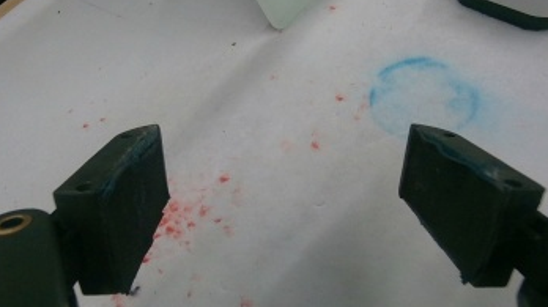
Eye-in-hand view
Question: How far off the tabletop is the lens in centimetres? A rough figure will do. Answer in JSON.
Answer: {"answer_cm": 13}

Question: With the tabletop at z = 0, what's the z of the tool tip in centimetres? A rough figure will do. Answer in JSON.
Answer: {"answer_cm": 5}

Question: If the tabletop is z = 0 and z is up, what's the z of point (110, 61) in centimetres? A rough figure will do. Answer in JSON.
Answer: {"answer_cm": 0}

